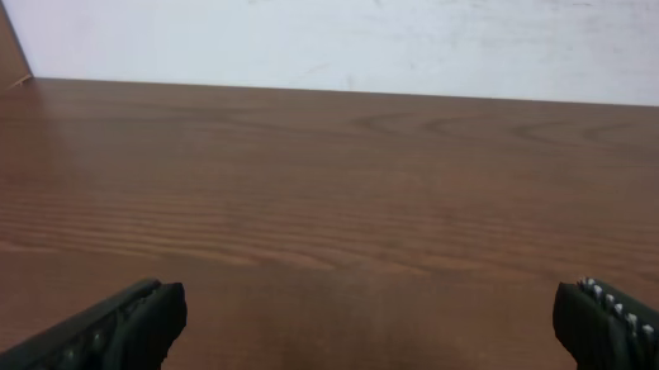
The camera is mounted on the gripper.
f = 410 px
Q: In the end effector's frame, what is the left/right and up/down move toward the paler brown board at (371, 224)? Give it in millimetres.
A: left: 1 mm and down: 145 mm
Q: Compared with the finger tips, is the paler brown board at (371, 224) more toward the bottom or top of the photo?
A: top
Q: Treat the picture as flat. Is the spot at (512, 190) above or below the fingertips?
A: above
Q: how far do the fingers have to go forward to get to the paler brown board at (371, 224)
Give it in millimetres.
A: approximately 235 mm
